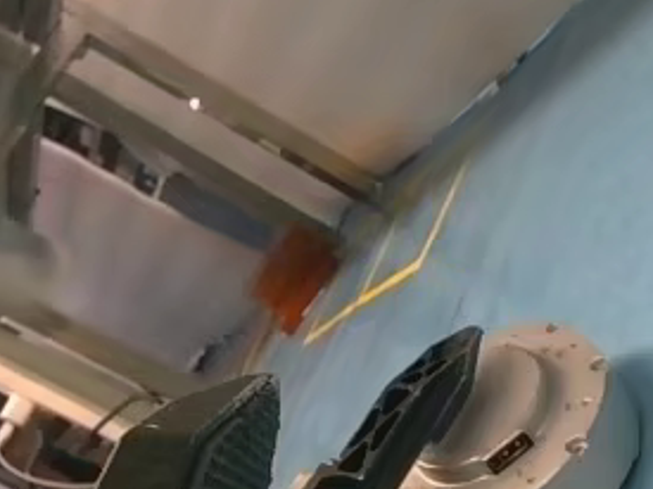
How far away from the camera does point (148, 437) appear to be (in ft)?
0.26

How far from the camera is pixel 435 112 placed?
2.820 feet

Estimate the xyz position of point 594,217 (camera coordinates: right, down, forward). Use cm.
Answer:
(13.2, -1.3, 45.1)

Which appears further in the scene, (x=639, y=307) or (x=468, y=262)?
(x=468, y=262)

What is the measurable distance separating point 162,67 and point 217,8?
0.11 m

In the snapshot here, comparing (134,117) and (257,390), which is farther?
(134,117)

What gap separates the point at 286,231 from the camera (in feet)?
3.51

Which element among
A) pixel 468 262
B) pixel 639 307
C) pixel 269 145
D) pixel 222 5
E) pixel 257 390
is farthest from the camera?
pixel 269 145

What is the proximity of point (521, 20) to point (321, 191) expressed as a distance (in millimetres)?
340

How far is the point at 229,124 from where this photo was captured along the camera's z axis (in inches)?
38.21

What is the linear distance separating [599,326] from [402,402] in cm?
11.0

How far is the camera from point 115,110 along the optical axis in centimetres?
101.6

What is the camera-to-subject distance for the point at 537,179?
569 millimetres

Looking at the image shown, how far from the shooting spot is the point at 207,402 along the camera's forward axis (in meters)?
0.09

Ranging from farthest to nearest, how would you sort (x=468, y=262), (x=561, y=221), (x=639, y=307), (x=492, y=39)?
(x=492, y=39) > (x=468, y=262) > (x=561, y=221) > (x=639, y=307)

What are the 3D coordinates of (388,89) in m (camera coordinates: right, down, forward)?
(0.058, -0.141, 0.863)

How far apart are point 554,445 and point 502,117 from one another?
48.0 cm

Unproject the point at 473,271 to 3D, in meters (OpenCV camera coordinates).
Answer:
(0.095, 0.018, 0.597)

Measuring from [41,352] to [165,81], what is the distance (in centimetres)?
32.4

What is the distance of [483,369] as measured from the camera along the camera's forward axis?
1.088 ft

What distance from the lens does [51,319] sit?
1035mm

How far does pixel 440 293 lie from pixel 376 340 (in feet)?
0.37
